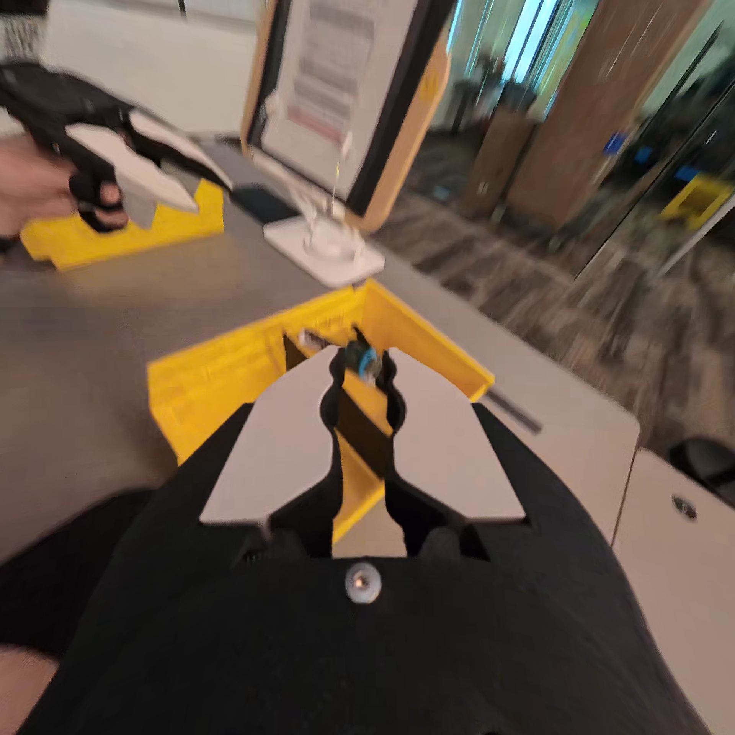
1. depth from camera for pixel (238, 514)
6.4 centimeters
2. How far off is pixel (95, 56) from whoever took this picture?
204.5 centimeters
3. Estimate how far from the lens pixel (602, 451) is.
45.0 centimeters
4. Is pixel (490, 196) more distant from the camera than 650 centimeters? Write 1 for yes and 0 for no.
0
